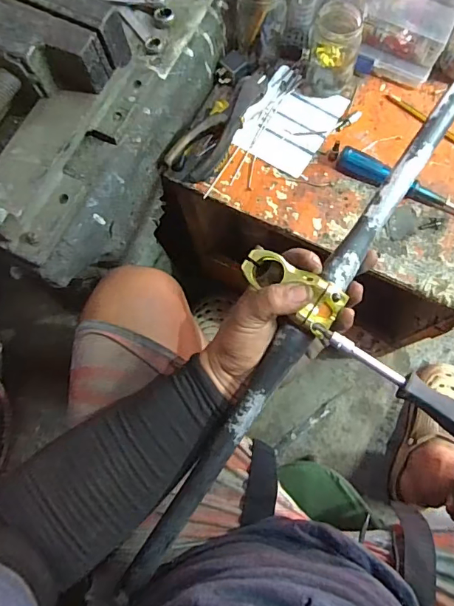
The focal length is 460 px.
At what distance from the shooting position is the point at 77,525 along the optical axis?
410 mm

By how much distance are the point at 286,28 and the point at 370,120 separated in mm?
169

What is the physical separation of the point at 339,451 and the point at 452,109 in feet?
2.43

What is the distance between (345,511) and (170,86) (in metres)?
0.60

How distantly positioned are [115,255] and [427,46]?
0.48 metres

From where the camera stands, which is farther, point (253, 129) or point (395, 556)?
point (253, 129)

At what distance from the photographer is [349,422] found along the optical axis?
962 millimetres

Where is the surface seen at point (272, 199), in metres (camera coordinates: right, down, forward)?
(0.059, -0.132, 0.569)

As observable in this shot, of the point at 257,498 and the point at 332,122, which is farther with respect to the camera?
the point at 332,122

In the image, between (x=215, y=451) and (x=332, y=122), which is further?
(x=332, y=122)

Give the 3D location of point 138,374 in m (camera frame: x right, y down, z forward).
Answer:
(-0.086, 0.068, 0.469)

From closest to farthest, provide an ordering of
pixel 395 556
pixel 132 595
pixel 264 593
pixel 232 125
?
pixel 264 593 → pixel 132 595 → pixel 395 556 → pixel 232 125

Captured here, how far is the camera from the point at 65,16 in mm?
445

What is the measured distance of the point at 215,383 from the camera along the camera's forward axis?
425mm

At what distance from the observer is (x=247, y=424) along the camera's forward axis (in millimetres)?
409

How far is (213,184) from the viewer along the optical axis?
57.9cm

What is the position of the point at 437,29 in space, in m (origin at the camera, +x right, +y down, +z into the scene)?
(0.275, -0.358, 0.555)

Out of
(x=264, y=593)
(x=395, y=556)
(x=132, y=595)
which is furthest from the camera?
(x=395, y=556)

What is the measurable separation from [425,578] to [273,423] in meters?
0.51

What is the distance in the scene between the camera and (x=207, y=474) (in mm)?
414

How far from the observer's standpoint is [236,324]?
0.40m

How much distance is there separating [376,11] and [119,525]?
66.6 centimetres

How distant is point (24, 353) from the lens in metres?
1.02
